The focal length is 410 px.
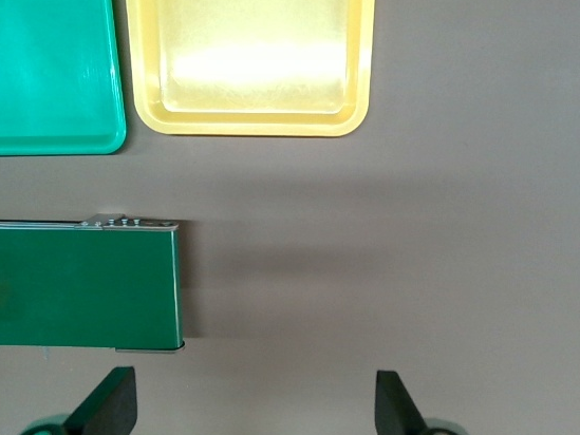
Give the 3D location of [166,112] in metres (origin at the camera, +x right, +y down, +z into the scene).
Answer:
(-0.146, -0.124, 0.484)

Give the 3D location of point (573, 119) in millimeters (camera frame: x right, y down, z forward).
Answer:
(339, -117, 492)

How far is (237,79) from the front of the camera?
48.2cm

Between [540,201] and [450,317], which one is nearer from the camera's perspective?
[540,201]

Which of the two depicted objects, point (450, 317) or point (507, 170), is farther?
point (450, 317)

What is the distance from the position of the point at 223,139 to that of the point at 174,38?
12.6 centimetres

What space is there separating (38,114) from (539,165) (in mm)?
614

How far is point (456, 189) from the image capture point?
512mm

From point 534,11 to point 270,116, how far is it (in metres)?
0.318

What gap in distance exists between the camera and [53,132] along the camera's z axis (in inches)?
19.52

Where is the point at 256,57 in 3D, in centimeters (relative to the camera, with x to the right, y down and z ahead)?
(-3.9, -18.5, 47.7)

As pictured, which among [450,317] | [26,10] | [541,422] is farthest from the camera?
[541,422]

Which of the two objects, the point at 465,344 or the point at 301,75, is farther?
the point at 465,344

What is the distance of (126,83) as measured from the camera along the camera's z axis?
1.579 ft

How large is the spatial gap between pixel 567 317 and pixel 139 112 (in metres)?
0.613

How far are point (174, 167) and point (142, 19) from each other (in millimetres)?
166

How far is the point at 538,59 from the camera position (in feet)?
1.564

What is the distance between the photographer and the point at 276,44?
47.3 cm

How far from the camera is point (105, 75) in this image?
47.8cm

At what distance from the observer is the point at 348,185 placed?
1.678ft

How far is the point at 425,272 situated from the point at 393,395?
0.437 meters

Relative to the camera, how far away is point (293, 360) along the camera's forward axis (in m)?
0.569

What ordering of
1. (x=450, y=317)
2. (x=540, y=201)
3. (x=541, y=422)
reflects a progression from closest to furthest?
(x=540, y=201)
(x=450, y=317)
(x=541, y=422)
